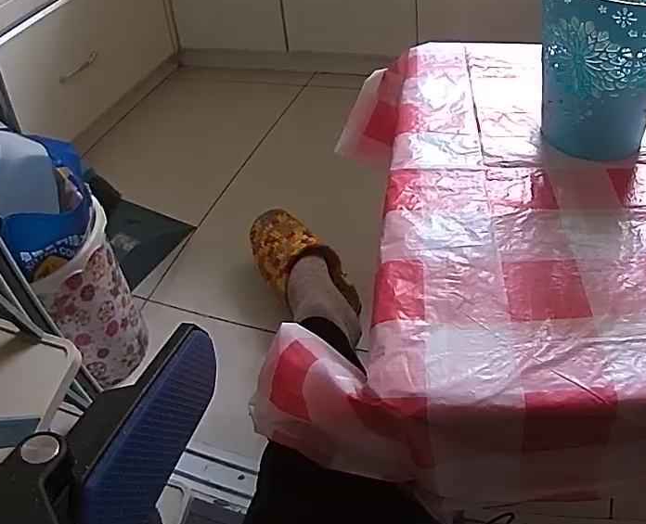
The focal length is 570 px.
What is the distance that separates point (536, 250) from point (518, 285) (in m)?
0.040

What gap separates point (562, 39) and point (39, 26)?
1154mm

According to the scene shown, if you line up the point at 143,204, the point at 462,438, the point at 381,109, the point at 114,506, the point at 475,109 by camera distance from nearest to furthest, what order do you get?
1. the point at 114,506
2. the point at 462,438
3. the point at 475,109
4. the point at 381,109
5. the point at 143,204

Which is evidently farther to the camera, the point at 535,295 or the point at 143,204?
the point at 143,204

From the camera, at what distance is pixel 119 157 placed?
1368 millimetres

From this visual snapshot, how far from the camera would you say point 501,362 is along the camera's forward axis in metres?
0.334

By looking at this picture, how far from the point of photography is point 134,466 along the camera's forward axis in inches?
3.61

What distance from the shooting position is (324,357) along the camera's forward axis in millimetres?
405

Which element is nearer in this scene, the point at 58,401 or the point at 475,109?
the point at 58,401

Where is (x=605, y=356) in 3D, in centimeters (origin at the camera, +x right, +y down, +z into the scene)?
(17.1, 6.4, 32.2)

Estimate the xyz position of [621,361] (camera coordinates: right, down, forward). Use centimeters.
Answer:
(18.0, 6.7, 31.7)

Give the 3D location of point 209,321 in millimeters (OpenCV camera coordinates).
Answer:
(-198, 105, 976)

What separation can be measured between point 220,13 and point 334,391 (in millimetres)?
1405

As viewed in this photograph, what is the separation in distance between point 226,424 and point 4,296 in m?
0.386

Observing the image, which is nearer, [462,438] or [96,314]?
[462,438]

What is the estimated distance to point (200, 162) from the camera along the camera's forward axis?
130.9 centimetres

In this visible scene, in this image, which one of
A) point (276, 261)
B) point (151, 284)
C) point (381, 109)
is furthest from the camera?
point (151, 284)

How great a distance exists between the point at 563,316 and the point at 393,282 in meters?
0.118

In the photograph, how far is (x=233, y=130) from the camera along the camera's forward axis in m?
1.390

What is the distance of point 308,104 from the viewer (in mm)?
1436

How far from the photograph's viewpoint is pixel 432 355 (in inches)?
13.57

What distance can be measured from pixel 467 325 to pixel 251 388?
1.900 feet

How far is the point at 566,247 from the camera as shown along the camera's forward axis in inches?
15.66
